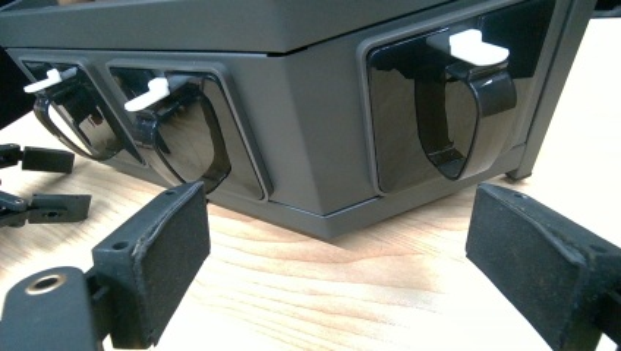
camera to the spot at pixel <324, 304> longer than camera to the glossy black handles at <457, 120>?
yes
Depth comparison between the spot at pixel <192, 202> and the spot at pixel <248, 60>: which is farther?
That's the spot at pixel <248, 60>.
Please estimate how far the spot at pixel <40, 250> lies from the glossy black handles at <457, 120>.
Best guess: 12.7 inches.
From where the camera stands, is the spot at pixel <532, 144> or the spot at pixel <40, 250> closer?
Looks like the spot at pixel <532, 144>.
Would you say the spot at pixel <177, 323> or the spot at pixel <588, 313> is farther from the camera?
That's the spot at pixel <177, 323>.
Determine the distance from the spot at pixel <324, 304> to the spot at pixel <532, 144>.
Roughly 6.0 inches in a straight line.
